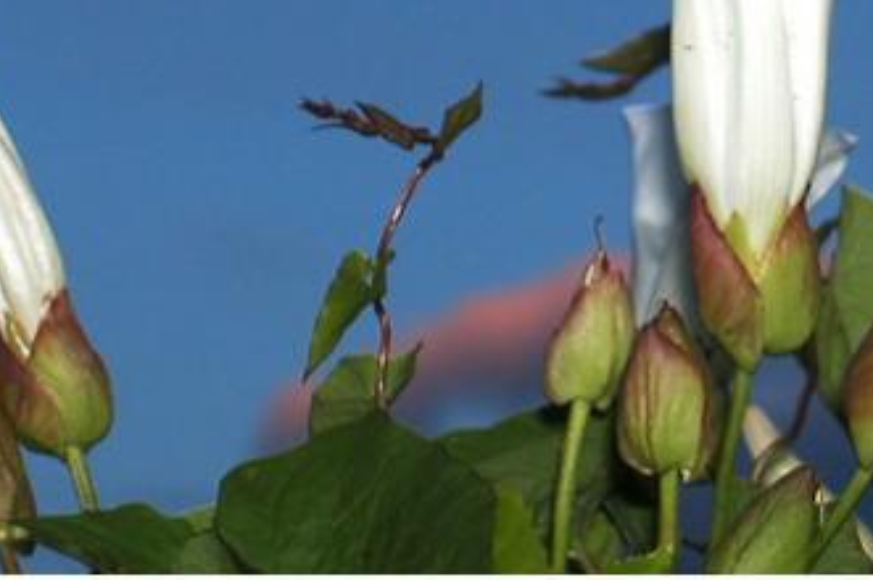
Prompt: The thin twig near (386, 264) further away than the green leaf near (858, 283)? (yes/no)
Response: No.

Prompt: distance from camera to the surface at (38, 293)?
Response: 41.8 cm from the camera.

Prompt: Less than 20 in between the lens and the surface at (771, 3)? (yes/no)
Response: Yes.

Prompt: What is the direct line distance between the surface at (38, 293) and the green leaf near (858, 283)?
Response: Best guess: 9.6 cm.

